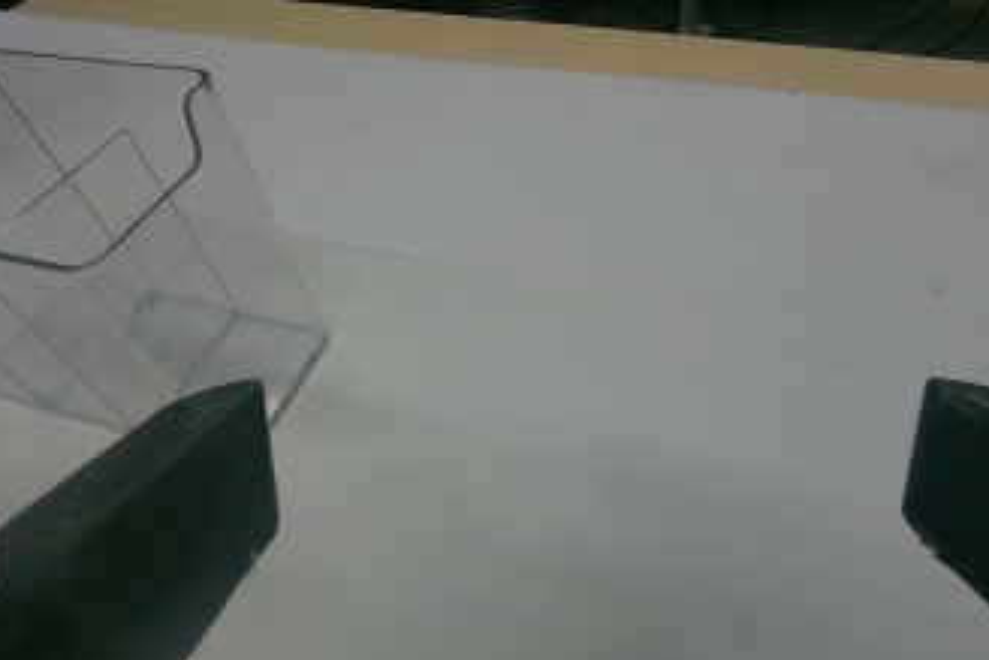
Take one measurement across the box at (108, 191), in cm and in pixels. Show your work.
Physical size ≈ 11.3 cm
Edge pixels: (108, 61), (108, 426)
Apparent size = 426 - 61 = 365 px
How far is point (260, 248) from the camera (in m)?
0.20
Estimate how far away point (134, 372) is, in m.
0.18
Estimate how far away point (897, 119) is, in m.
0.30
